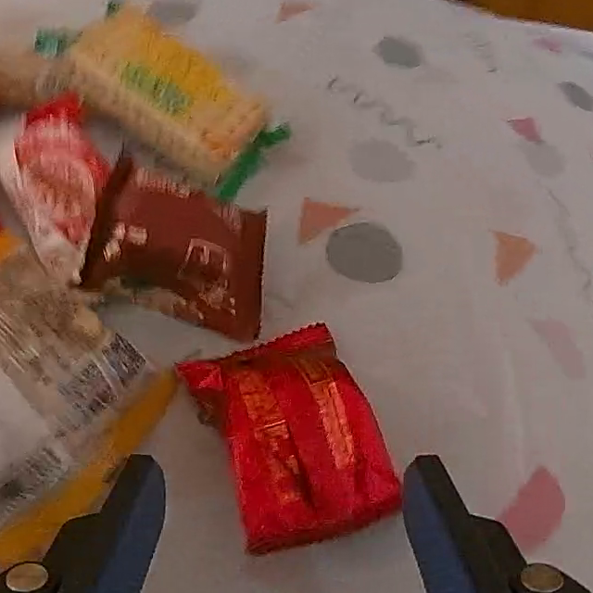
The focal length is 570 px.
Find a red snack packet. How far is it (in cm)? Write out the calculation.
Pixel: (312, 464)
Edge pixels: (230, 461), (370, 406)
Apparent size = sqrt((370 - 230)^2 + (461 - 406)^2) = 150 px
Physical size ≈ 4.1 cm
Depth = focal length * physical size / apparent size = 570 * 4.1 / 150 = 15.6 cm
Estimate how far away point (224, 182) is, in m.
0.222
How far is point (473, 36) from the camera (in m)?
0.338
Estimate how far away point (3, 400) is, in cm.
13.7
